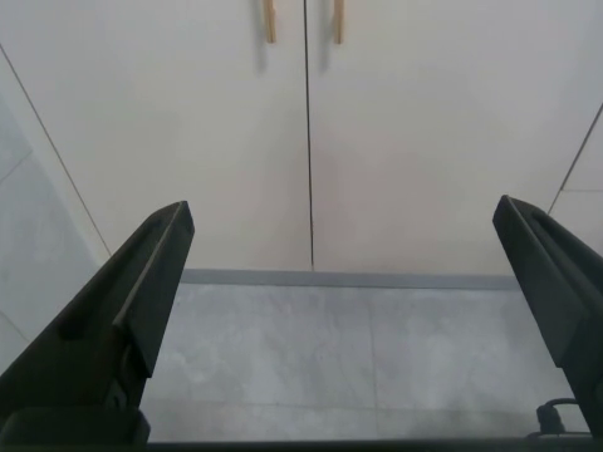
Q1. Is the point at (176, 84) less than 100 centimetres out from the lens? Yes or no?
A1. yes

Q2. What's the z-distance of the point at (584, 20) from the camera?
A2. Approximately 49.0 centimetres.

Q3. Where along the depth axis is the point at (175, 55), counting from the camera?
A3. Maybe 55.0 centimetres.

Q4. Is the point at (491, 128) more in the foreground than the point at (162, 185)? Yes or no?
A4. yes

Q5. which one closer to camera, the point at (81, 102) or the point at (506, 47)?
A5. It's the point at (506, 47).

